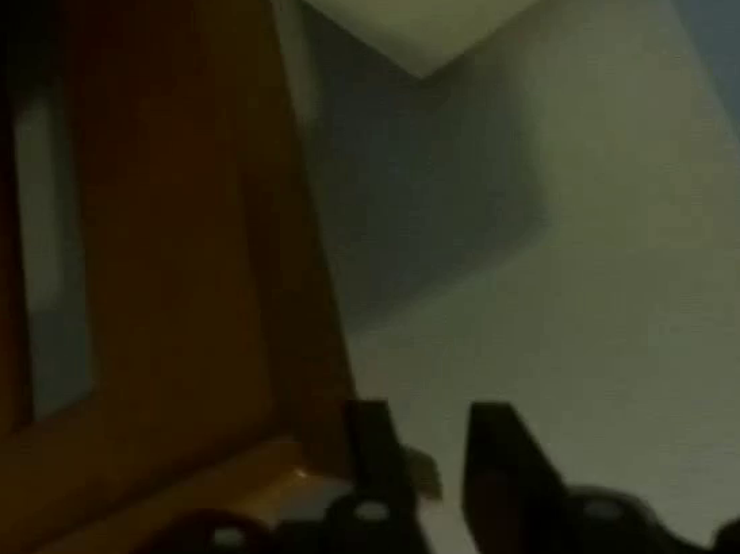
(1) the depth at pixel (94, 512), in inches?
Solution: approx. 11.5 inches
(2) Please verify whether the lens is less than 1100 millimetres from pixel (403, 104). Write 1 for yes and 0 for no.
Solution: 1
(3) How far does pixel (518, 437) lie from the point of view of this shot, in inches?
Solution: approx. 6.0 inches
